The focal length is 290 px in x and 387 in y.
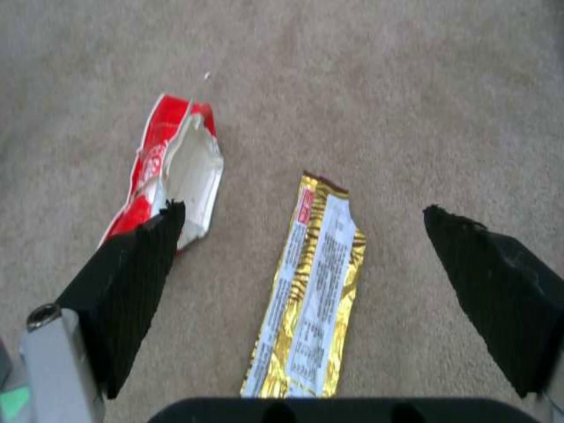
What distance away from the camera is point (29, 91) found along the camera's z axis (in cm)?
35.5

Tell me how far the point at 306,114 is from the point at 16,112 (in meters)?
0.349

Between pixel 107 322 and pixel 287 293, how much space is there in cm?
18.7

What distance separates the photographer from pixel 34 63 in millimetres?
374

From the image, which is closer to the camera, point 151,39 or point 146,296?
point 146,296

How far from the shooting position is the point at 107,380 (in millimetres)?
75

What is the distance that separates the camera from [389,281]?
26.8cm

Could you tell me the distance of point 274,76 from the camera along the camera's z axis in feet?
1.204

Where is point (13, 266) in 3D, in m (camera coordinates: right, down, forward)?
(-0.256, 0.038, 0.271)

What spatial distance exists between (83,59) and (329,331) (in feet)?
1.328

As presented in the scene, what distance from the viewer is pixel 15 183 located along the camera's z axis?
12.02 inches

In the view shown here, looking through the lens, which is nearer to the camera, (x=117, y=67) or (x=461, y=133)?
(x=461, y=133)

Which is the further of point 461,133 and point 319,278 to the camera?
point 461,133

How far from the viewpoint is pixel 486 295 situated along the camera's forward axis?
88 millimetres

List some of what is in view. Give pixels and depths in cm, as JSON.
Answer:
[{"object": "gold-brown bar wrapper", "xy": [311, 294], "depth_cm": 25.0}]

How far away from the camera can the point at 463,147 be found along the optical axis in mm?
324

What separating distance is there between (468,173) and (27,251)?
1.499ft

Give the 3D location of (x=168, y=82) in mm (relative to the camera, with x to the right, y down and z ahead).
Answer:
(-146, -125, 363)
